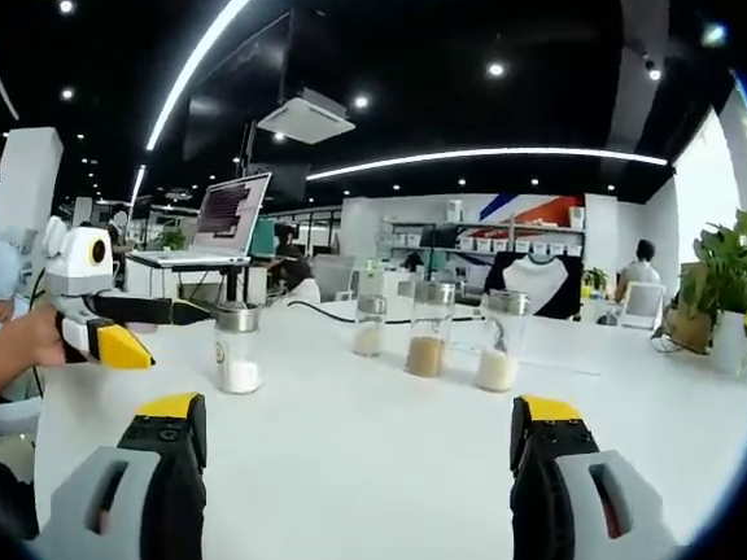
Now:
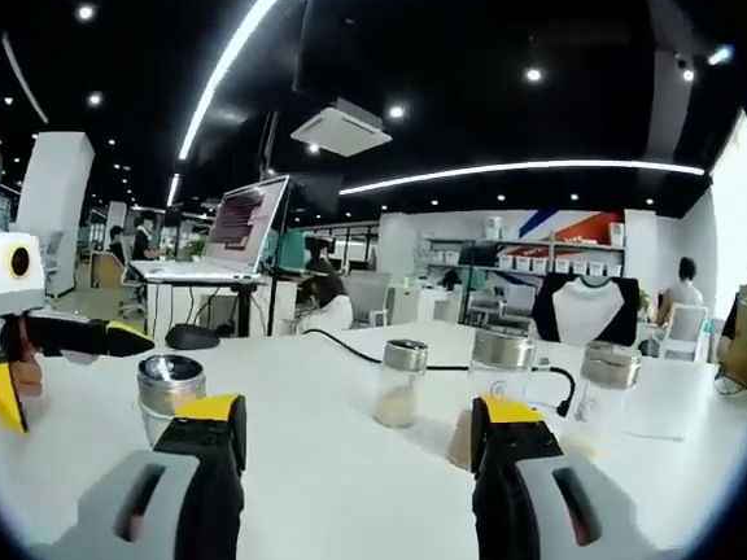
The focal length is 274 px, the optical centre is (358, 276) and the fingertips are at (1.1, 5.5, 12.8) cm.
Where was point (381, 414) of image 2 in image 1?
[360, 348]
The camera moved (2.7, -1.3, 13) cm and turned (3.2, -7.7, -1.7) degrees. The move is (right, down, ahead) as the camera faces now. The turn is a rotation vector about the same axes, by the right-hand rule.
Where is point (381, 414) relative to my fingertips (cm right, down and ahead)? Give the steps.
Same point in image 1: (360, 348)
Lens distortion: too large to triangulate
Depth: about 25.7 cm
Right of the camera: about 2.4 cm
Down from the camera: about 14.2 cm
From the fingertips = (right, down, depth) - fingertips = (2.4, 14.2, 25.7) - (1.1, 5.5, 12.8) = (1.3, 8.7, 12.9) cm
Between the fingers? no
